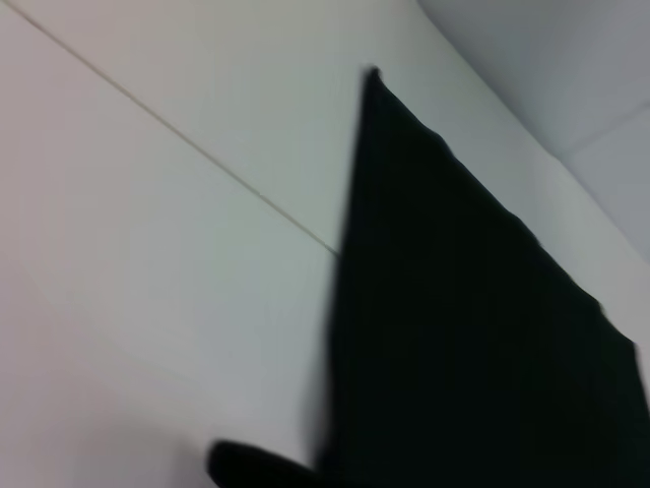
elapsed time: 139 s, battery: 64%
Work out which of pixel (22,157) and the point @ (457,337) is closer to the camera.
pixel (22,157)
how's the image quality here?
it's soft and blurry, with the dark area showing almost no detail.
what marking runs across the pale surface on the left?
a thin, straight diagonal line
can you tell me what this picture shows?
a big black shape with a pointed top and a slightly wavy edge sits in front of pale, whitish surfaces, with a smaller dark rounded shape at the bottom.
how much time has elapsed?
139 s
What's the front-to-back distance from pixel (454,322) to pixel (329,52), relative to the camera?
8.4 centimetres
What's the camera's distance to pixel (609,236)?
100.4 centimetres
